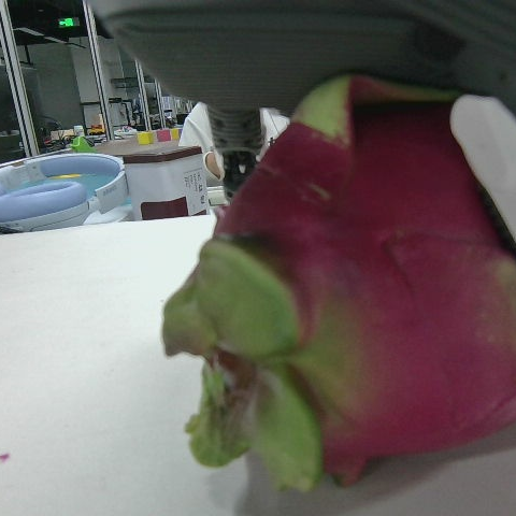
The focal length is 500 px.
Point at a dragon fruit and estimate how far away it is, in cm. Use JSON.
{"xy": [357, 306], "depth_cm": 9.3}
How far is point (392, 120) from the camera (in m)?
0.098
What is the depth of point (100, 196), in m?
0.533
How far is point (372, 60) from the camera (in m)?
0.081
